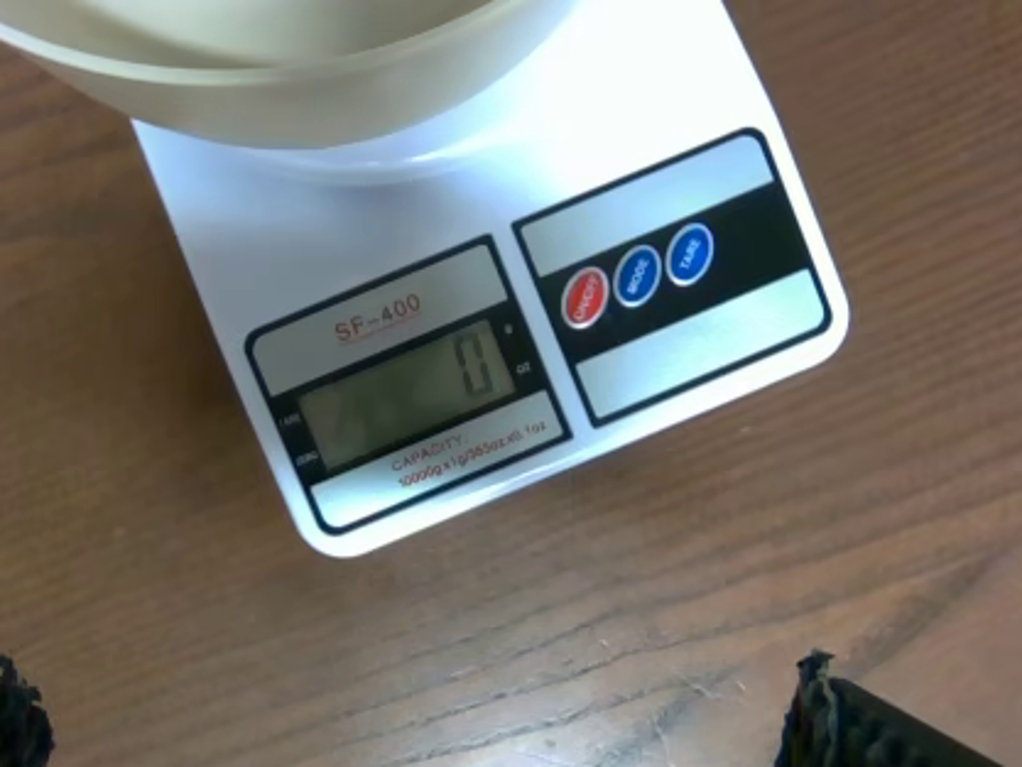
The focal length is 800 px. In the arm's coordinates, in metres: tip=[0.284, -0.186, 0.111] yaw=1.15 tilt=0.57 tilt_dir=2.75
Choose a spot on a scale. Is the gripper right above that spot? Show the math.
Scale: at (518, 280)
Going straight down, the gripper lands at: (422, 617)
Offset right in the image ≈ 0.023 m
Offset up in the image ≈ 0.085 m
Image right, in the arm's axes = (cos(yaw), sin(yaw)) = (cos(1.15), sin(1.15)) = (0.408, 0.913)
Image up, in the arm's axes = (-sin(yaw), cos(yaw)) = (-0.913, 0.408)
Move = offset right × image right + offset up × image up = 0.023 × (0.408, 0.913) + 0.085 × (-0.913, 0.408) = (-0.068, 0.056) m
New position = tip + move = (0.284, -0.186) + (-0.068, 0.056) = (0.216, -0.130) m
Distance to move = √((-0.068)² + 0.056²) = 0.088 m
Lined up (within 0.02 m)? 0.088 ≥ 0.02, so no
